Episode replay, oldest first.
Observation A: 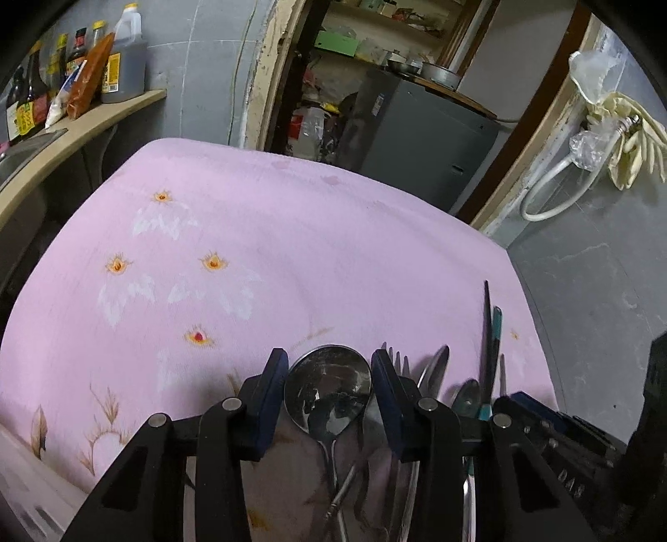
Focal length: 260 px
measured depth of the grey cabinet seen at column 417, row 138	77.2 centimeters
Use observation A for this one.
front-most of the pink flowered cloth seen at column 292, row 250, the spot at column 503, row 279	The pink flowered cloth seen at column 292, row 250
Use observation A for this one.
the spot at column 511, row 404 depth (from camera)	13.2 centimeters
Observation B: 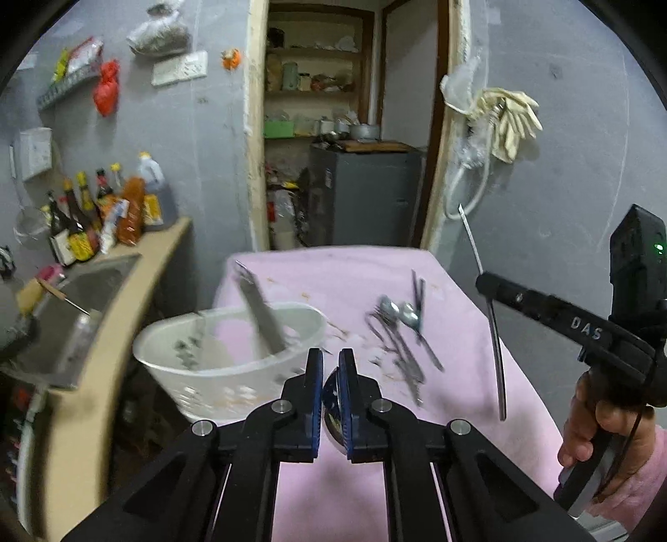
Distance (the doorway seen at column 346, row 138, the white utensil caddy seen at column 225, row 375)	146.1 centimeters
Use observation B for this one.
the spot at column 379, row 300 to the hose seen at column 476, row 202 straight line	69.3 centimeters
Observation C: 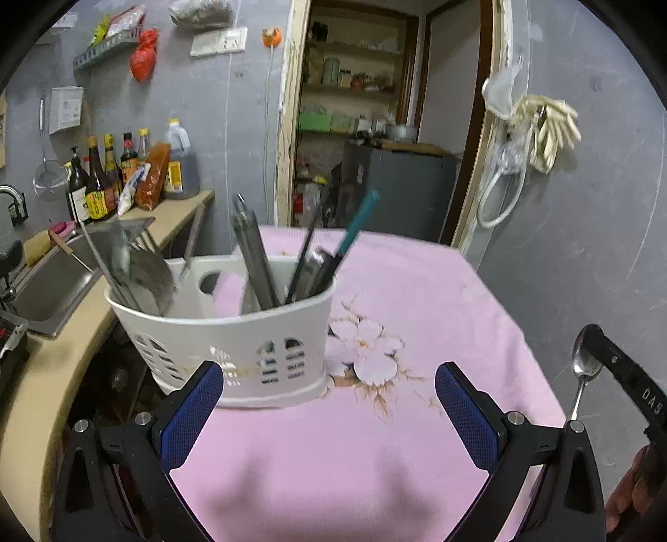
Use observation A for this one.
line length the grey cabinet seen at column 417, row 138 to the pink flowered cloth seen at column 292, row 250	87.4 centimeters
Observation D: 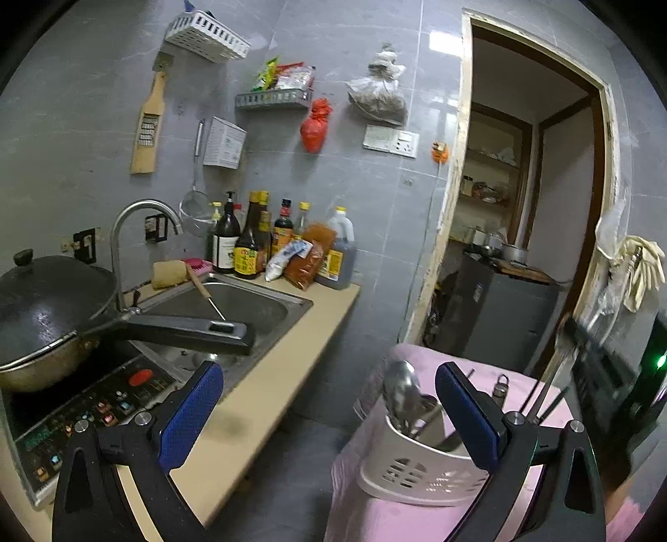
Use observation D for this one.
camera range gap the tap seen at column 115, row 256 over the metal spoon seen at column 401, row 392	13.9 centimeters
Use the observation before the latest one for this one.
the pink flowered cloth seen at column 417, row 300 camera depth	37.5 centimeters
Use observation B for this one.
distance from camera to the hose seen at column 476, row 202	80.7 centimeters
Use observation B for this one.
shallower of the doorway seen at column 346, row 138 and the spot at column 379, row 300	The spot at column 379, row 300
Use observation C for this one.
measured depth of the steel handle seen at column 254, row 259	18.3 centimeters
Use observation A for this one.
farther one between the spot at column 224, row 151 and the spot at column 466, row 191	The spot at column 466, row 191
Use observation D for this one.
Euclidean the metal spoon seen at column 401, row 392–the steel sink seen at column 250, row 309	54.5 centimeters
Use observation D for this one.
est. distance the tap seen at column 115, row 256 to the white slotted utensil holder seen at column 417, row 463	56.8 centimeters
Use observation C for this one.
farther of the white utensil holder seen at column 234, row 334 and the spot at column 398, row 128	The spot at column 398, row 128
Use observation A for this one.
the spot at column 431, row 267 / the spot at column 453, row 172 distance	92.5 centimeters
